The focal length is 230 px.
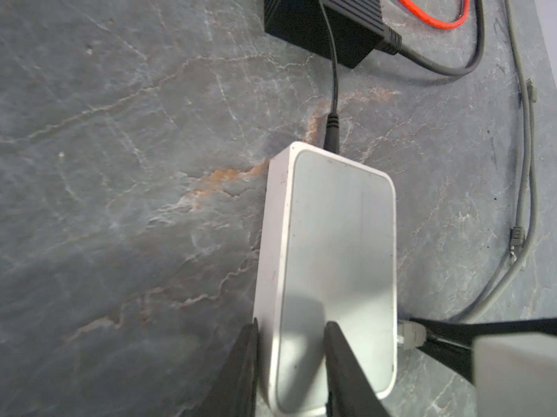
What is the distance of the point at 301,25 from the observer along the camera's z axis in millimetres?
126

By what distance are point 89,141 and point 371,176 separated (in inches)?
4.87

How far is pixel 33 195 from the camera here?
0.264 feet

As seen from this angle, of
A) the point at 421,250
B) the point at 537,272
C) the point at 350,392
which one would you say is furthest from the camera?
the point at 537,272

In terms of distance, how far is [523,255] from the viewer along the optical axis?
239 mm

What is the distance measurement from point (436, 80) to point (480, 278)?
17.3 cm

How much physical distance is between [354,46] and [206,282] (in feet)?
0.490

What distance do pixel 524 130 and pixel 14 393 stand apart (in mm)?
490

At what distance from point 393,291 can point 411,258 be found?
0.059 m

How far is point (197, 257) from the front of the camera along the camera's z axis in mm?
101

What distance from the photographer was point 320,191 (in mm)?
106

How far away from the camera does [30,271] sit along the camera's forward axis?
0.078m

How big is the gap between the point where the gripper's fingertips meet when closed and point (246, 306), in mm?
22

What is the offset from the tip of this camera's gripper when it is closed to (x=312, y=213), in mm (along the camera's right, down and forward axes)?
(12, -48, 7)

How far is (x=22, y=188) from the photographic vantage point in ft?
0.260

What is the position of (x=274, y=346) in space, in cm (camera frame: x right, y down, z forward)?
(-0.1, 4.7, 8.6)

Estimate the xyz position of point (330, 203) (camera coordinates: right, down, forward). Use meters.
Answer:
(0.024, -0.002, 0.107)

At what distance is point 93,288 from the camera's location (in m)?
0.084

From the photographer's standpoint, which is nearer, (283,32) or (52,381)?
(52,381)

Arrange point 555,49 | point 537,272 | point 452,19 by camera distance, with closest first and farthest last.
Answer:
1. point 452,19
2. point 537,272
3. point 555,49

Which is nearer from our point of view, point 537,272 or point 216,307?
point 216,307

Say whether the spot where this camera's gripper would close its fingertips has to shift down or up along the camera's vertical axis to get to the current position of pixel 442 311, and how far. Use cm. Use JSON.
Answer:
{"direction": "down", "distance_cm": 2.3}

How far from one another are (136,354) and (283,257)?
0.204ft

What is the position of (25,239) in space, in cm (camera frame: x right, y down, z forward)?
(-8.1, 0.9, 7.8)

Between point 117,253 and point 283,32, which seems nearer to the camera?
point 117,253

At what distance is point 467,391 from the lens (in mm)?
175

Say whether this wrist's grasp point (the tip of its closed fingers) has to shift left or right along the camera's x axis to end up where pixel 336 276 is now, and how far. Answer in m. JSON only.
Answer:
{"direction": "right", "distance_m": 0.023}
